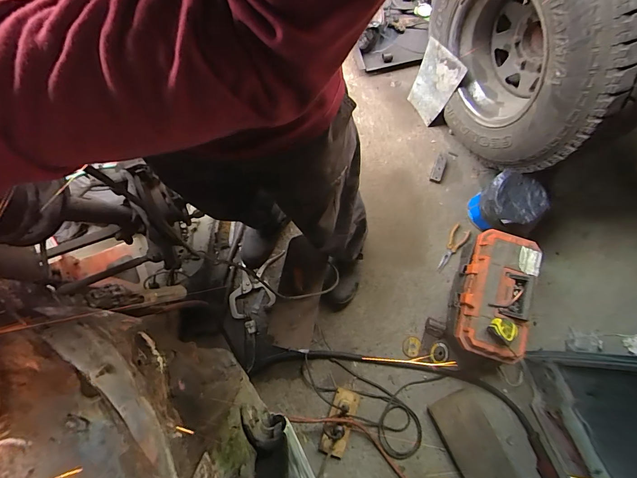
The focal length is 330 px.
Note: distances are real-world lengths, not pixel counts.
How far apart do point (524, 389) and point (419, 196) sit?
0.79 meters

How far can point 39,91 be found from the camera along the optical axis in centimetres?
15.2

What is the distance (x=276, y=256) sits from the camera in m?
1.24

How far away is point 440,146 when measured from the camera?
1348mm

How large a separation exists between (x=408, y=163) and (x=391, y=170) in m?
0.08

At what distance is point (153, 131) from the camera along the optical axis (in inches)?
6.72

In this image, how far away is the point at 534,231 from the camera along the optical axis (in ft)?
3.55

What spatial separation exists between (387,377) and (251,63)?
118.8 cm

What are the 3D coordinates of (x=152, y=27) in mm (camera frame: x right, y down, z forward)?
(-79, -101, 160)

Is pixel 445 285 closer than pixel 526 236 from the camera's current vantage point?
No

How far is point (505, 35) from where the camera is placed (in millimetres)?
1105

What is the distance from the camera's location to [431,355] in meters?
1.18

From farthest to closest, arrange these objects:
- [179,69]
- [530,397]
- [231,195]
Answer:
1. [530,397]
2. [231,195]
3. [179,69]

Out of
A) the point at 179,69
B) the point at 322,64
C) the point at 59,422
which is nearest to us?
the point at 179,69

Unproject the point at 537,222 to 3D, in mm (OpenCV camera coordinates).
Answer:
(701, -51, 1065)

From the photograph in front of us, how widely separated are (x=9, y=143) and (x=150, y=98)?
7.0cm

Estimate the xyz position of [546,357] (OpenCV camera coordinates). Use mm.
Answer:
(740, 383, 1081)

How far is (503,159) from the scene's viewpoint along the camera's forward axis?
3.698 feet

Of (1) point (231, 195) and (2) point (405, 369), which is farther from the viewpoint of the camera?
(2) point (405, 369)

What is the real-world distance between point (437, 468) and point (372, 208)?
0.92 metres

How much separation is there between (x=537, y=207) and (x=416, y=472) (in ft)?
3.11

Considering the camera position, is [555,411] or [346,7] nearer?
[346,7]

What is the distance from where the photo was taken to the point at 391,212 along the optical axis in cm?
131.3
